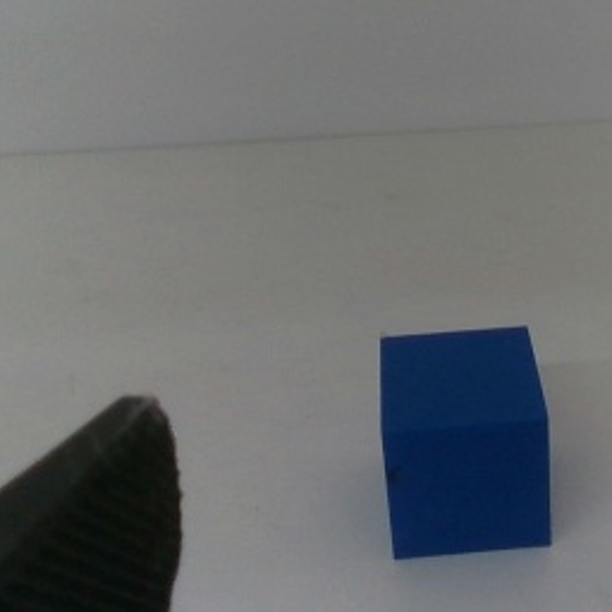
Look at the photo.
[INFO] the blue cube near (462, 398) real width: 5 centimeters.
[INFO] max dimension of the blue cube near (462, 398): 7 centimeters.
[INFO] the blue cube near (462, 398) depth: 33 centimeters.
